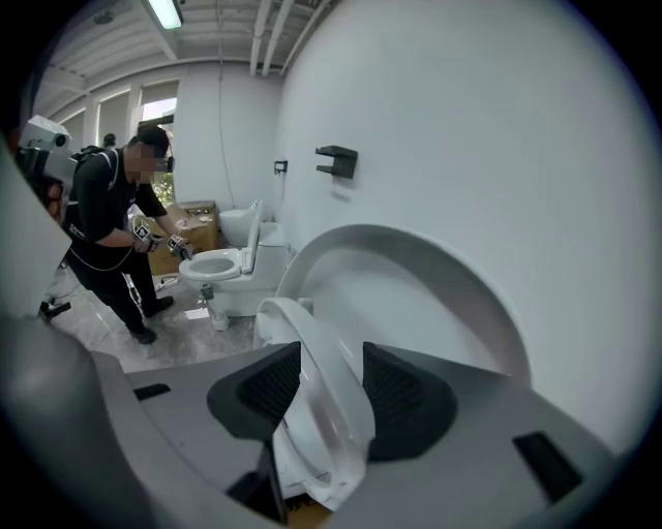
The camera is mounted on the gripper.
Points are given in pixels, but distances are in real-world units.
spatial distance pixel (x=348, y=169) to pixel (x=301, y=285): 0.47 m
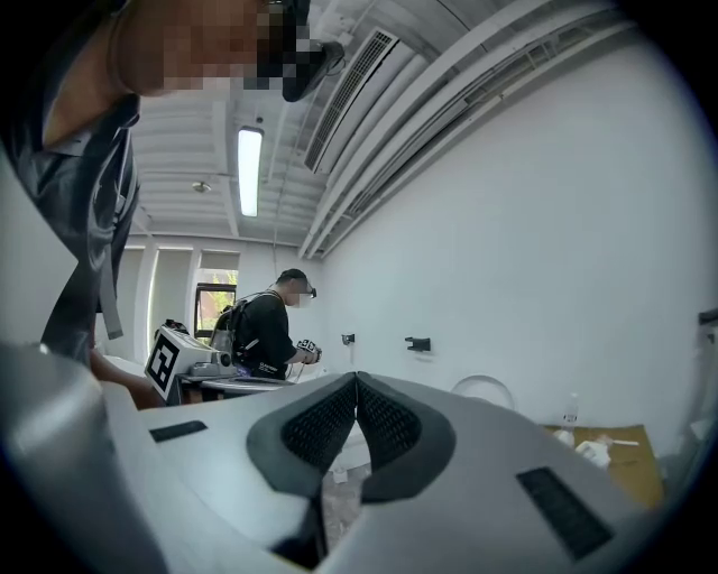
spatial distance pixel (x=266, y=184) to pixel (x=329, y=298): 1.88 m
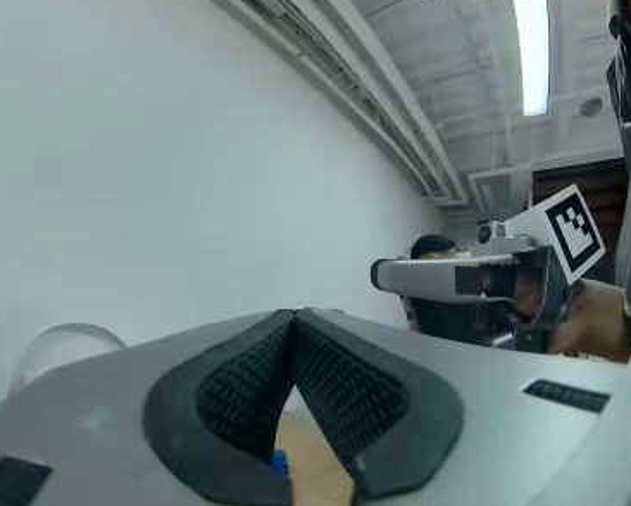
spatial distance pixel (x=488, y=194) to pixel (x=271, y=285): 3.46 m
